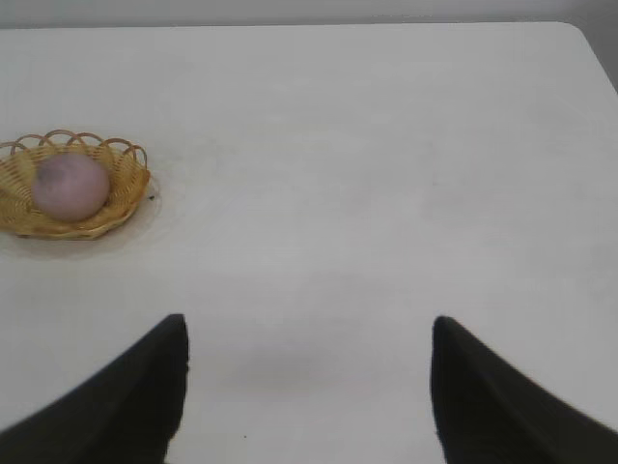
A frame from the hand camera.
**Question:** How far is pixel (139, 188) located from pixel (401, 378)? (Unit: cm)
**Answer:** 27.1 centimetres

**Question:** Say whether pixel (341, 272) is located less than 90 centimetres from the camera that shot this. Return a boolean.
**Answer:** true

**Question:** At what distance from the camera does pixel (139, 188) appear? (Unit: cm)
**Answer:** 43.8 centimetres

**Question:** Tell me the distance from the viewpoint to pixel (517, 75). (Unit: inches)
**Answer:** 22.5 inches

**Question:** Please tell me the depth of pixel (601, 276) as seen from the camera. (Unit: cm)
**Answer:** 39.2 centimetres

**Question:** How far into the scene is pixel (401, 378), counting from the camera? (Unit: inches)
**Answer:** 13.6 inches

